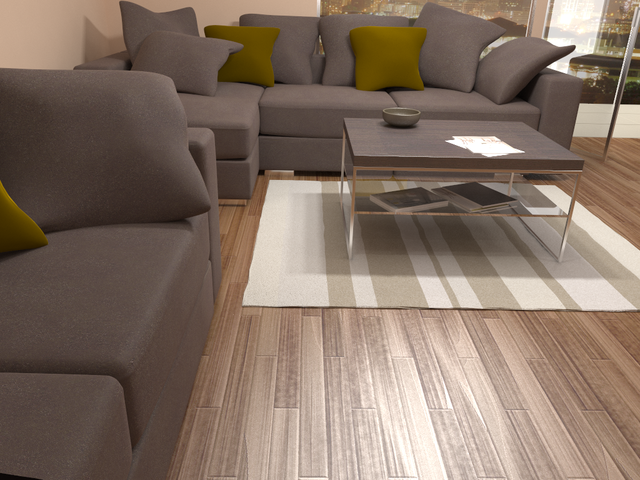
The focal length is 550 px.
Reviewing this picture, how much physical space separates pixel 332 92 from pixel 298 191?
850 millimetres

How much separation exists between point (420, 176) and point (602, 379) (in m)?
1.63

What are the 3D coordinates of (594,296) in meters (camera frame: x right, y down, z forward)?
(1.27, 0.26, 2.56)

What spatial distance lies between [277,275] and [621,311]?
5.15 ft

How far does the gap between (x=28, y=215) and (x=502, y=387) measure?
5.39 ft

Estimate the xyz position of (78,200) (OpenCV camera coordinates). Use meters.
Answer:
(-0.74, -0.12, 1.69)

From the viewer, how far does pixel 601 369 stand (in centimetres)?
208

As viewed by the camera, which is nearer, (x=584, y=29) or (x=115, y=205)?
(x=115, y=205)

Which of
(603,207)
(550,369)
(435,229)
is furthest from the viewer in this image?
(603,207)

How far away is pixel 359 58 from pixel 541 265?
2.33m

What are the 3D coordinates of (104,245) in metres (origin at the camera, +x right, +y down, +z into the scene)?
(-0.63, 0.02, 1.61)

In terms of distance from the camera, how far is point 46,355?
1.16m

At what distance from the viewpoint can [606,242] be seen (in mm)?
3149

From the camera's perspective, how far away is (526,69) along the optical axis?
12.8 ft

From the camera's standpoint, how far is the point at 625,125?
20.0 feet

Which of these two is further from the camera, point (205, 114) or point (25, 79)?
point (205, 114)

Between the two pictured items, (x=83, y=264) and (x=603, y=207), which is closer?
(x=83, y=264)

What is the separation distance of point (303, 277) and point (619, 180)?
2.93 meters

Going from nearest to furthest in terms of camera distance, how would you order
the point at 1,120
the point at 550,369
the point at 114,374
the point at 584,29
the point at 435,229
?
the point at 114,374, the point at 1,120, the point at 550,369, the point at 435,229, the point at 584,29

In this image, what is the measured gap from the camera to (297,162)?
13.4 feet

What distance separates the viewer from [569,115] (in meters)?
3.97

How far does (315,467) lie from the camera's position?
161cm

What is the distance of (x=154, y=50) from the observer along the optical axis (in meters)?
3.90
